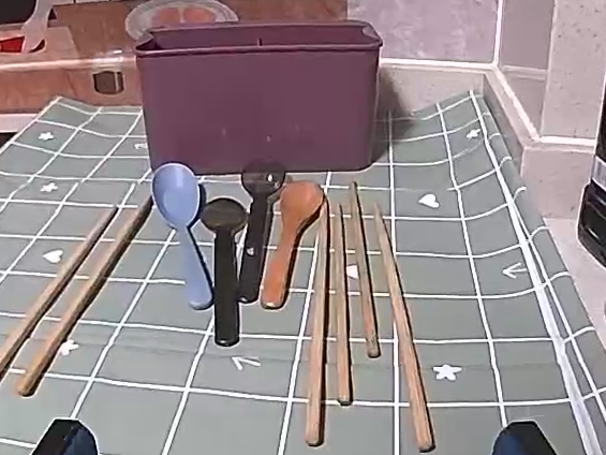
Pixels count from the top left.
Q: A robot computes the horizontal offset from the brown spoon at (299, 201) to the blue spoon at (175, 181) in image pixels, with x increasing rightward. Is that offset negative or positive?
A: negative
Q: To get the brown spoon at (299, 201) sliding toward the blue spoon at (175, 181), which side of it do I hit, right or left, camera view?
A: right
